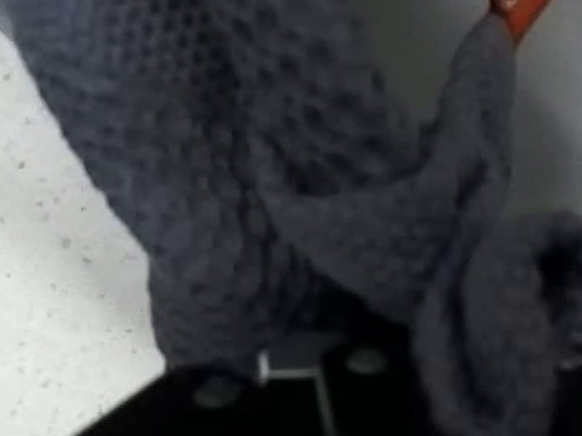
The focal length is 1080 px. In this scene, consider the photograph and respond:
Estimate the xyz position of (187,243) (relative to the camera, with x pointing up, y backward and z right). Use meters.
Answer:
(-0.004, -0.154, -0.015)

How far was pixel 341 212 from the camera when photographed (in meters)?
0.143

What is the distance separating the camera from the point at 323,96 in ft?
0.466

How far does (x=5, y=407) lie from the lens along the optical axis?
1.307ft

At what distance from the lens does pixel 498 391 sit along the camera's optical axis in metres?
0.121

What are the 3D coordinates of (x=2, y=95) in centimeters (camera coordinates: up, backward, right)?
(3.7, -31.6, -8.7)

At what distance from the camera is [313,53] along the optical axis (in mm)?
140

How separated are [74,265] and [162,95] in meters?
0.213

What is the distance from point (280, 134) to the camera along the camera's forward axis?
0.479ft

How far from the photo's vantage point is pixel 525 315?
13.0 cm

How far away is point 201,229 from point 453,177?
36mm

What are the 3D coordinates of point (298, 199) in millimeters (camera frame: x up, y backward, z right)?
(3, -146, 1)

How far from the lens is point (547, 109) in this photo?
0.291m

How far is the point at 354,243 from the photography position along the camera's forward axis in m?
0.143

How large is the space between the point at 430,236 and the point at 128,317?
0.761 feet
